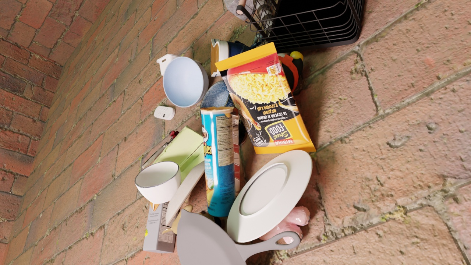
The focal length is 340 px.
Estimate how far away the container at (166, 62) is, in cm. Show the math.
Endpoints: (178, 55), (161, 75)
Actual size ~ 8.4 cm
Apparent size = sqrt((178 - 161)**2 + (75 - 55)**2) = 26 px
Distance from the camera = focal length * actual size / apparent size = 340 * 8.4 / 26 = 109.8 cm
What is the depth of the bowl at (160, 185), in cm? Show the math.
Endpoints: (134, 181), (180, 181)
Actual size ~ 11.8 cm
Apparent size = 180 - 134 = 46 px
Distance from the camera = focal length * actual size / apparent size = 340 * 11.8 / 46 = 87.2 cm
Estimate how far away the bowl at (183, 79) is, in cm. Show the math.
Endpoints: (185, 56), (185, 107)
Actual size ~ 15.4 cm
Apparent size = 107 - 56 = 51 px
Distance from the camera = focal length * actual size / apparent size = 340 * 15.4 / 51 = 102.7 cm
